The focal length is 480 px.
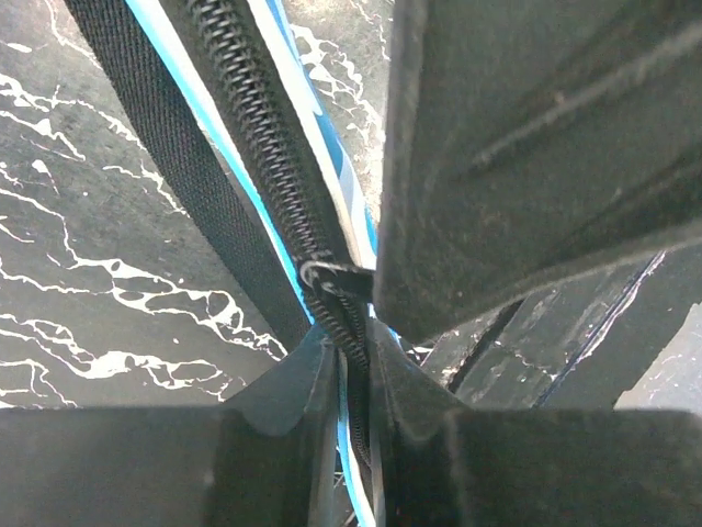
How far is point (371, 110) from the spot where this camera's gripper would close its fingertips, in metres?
0.166

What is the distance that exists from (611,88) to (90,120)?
0.271 metres

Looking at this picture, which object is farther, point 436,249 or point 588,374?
point 588,374

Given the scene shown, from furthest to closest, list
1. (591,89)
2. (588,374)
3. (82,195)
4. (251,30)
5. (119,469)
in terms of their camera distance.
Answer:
(588,374)
(82,195)
(251,30)
(591,89)
(119,469)

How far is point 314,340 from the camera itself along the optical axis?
0.378 ft

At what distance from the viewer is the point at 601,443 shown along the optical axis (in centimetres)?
3.1

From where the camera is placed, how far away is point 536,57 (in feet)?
0.180

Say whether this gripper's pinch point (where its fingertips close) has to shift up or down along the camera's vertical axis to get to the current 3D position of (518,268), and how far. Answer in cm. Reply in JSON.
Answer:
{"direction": "up", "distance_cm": 1.8}

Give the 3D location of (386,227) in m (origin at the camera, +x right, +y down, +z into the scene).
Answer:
(0.006, -0.006, 0.075)

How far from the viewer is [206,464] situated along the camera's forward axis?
1.42 inches

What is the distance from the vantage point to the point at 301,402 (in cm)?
8.0

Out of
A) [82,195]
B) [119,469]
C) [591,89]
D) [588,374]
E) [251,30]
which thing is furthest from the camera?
[588,374]

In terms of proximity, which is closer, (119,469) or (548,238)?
(119,469)

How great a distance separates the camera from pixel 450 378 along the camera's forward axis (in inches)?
13.33

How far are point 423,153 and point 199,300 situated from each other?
251 millimetres

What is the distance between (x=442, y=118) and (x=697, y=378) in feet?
1.334

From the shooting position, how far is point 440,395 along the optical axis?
0.084m

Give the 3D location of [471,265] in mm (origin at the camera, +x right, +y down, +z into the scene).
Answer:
(19, 0, 76)

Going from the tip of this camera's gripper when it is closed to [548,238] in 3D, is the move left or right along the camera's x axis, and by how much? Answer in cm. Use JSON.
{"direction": "right", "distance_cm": 2.9}

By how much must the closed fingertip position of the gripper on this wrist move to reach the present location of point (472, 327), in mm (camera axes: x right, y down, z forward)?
(85, 26, 184)

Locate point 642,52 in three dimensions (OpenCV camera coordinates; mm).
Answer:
(33, -24, 53)

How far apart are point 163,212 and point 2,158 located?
0.086 metres

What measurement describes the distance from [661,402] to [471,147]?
15.44 inches

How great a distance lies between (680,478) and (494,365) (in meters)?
0.322

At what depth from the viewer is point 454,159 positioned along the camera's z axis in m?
0.065

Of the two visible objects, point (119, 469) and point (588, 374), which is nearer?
point (119, 469)

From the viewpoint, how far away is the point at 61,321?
0.283 m
